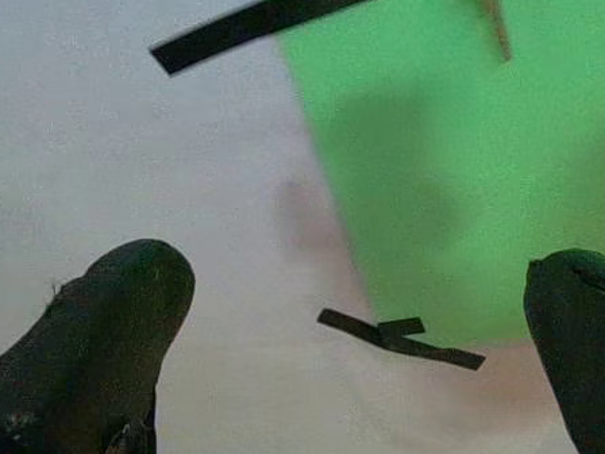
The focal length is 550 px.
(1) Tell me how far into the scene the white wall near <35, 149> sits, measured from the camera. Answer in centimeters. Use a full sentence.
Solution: Along the camera's viewing axis, the white wall near <35, 149> is 31.7 cm out.
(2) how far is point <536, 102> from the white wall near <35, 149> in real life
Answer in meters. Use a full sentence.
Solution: The vector from the white wall near <35, 149> to point <536, 102> has a length of 0.273 m.
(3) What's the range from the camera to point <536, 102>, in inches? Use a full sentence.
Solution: Seen from the camera, point <536, 102> lies at a depth of 10.6 in.
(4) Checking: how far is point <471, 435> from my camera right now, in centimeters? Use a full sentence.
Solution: Point <471, 435> sits 45.5 cm from the camera.
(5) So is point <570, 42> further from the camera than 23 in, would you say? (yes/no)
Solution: No
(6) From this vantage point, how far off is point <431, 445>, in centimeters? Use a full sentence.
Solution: Along the camera's viewing axis, point <431, 445> is 47.0 cm out.
